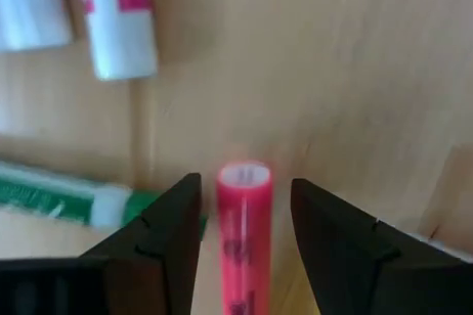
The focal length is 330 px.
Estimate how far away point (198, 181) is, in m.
0.102
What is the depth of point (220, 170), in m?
0.120
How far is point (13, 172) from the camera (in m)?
0.122
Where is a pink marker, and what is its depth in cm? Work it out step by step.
Pixel: (244, 228)
Edges: (219, 238), (270, 238)
Size in pixels = 270 - 219 = 51 px
Real size: about 1.7 cm
Depth = focal length * real size / size in pixels = 330 * 1.7 / 51 = 11.0 cm
